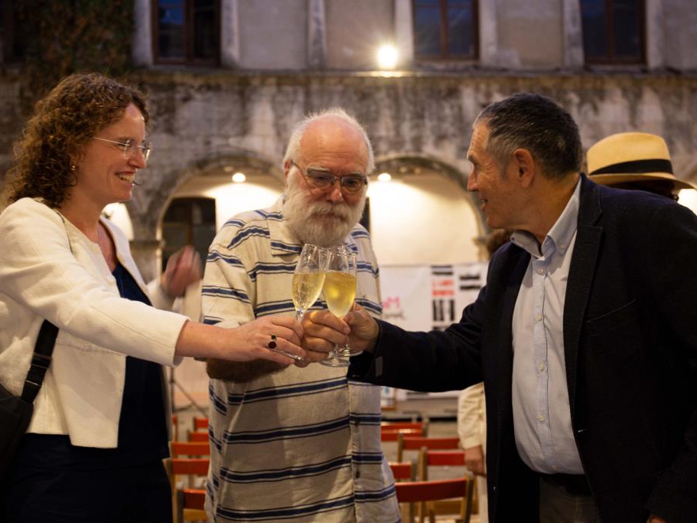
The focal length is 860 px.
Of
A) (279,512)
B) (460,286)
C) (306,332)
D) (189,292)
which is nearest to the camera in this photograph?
(306,332)

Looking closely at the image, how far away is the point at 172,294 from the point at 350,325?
2.35 feet

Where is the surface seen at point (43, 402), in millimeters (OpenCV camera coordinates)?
(-768, 354, 2159)

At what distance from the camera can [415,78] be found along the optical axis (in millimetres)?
13677

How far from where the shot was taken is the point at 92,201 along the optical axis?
2.42 m

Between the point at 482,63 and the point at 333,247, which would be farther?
the point at 482,63

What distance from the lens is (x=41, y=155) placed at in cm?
237

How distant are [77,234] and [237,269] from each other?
50cm

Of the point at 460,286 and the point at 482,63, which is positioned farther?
the point at 482,63

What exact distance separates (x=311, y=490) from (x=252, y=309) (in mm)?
563

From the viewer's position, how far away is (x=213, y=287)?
8.42 ft

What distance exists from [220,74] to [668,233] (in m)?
12.0

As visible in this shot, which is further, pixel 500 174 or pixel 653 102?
pixel 653 102

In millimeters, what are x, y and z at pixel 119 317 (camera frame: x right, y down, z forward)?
(-538, 131, 2022)

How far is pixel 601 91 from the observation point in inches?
552

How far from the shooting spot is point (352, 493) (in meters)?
2.57

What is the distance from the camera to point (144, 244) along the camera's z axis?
13.2 meters

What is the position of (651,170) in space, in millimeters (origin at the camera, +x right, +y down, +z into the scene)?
(1207, -363, 3461)

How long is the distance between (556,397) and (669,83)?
13197 mm

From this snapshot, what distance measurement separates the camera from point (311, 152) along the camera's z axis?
9.07 ft

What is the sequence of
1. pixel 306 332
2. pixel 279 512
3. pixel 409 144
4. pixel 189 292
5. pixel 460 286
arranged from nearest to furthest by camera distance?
pixel 306 332 < pixel 279 512 < pixel 189 292 < pixel 460 286 < pixel 409 144

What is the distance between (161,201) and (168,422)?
11.2m

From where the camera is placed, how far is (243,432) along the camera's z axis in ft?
8.36
